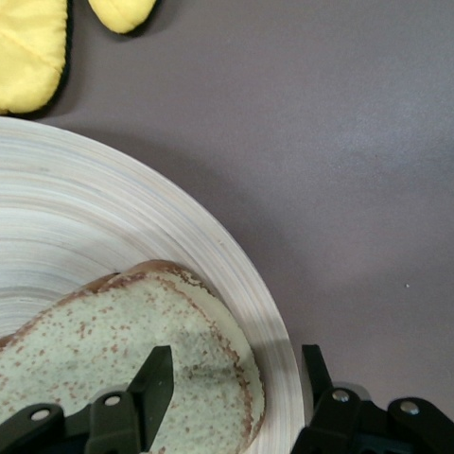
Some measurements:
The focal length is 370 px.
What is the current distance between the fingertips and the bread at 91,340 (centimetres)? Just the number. 7
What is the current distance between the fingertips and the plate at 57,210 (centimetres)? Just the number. 11
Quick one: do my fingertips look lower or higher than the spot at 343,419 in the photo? higher
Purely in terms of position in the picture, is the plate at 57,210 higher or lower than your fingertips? higher
